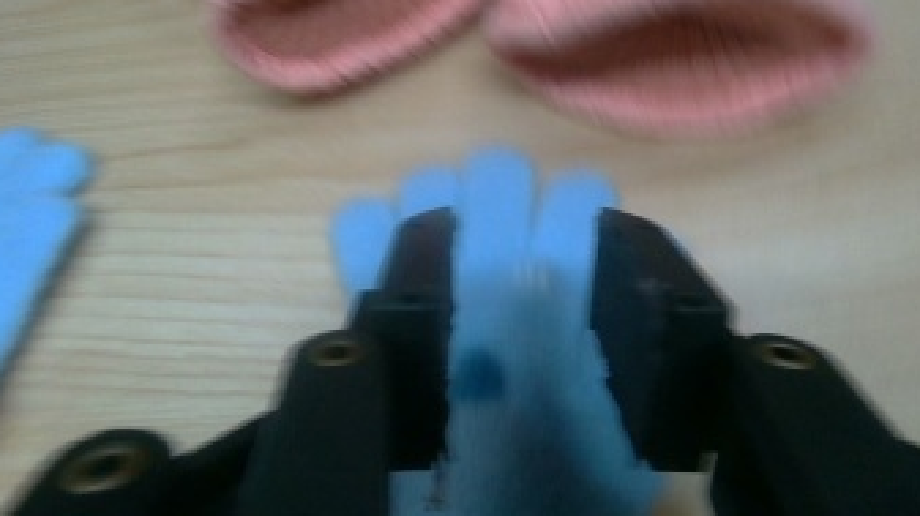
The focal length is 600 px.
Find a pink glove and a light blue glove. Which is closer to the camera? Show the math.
Pink glove: pixel (678, 20), depth ~ 15.7 cm
Light blue glove: pixel (544, 490), depth ~ 9.4 cm
Depths: 9.4 < 15.7
Answer: light blue glove
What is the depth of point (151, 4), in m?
0.24
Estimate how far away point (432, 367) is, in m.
0.07
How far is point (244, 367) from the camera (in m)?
0.15
